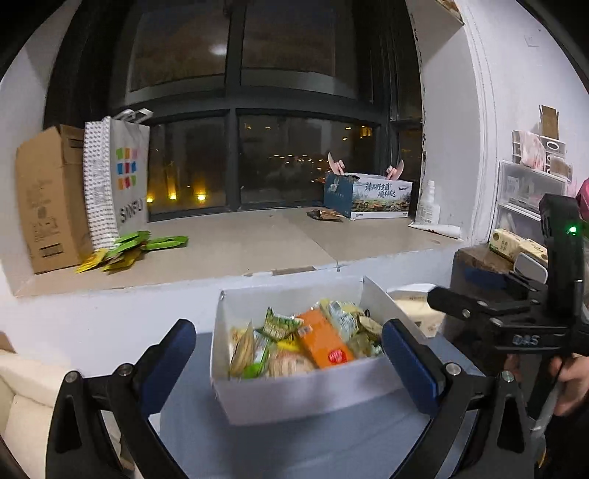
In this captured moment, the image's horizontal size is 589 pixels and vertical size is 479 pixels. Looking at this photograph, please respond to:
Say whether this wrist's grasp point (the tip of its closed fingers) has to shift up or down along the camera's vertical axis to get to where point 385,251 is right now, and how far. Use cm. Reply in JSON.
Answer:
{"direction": "up", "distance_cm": 4.5}

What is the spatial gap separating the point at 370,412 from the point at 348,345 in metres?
0.123

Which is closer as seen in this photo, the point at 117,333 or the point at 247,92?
the point at 117,333

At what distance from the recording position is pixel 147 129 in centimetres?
64.4

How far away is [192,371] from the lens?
34.3cm

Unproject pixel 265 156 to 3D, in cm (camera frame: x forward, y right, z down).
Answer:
(86.9, -10.5, -40.6)

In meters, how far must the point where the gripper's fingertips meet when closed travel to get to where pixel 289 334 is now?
0.229

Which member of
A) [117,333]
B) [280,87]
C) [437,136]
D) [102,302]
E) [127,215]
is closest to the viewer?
[102,302]

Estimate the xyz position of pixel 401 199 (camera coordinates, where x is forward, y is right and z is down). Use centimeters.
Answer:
(82.6, 45.3, -22.8)

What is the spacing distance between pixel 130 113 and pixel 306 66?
0.740 m

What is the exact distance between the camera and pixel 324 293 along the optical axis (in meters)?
0.432

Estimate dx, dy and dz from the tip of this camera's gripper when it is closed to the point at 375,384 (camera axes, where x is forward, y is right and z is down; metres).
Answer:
(0.139, 0.121, 0.150)

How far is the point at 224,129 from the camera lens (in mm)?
775

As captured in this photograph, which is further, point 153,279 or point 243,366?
point 153,279

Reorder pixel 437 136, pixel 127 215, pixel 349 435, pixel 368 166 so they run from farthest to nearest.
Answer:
pixel 368 166 → pixel 437 136 → pixel 127 215 → pixel 349 435

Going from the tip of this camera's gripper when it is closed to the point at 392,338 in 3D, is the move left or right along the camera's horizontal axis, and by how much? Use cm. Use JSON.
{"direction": "right", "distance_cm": 5.0}

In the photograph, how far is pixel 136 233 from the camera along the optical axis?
486 millimetres

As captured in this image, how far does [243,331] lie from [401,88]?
1213mm

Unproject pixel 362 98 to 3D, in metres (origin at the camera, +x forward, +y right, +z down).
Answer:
(0.853, 0.340, -0.746)

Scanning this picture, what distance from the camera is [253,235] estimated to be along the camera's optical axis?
62.4cm

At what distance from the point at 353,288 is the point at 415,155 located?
774 mm

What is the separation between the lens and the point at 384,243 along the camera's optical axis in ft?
1.920

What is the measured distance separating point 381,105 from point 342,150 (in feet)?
1.095

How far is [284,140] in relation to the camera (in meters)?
0.860

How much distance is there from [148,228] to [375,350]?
80.9cm

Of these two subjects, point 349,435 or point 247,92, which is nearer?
point 349,435

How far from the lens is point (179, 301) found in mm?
396
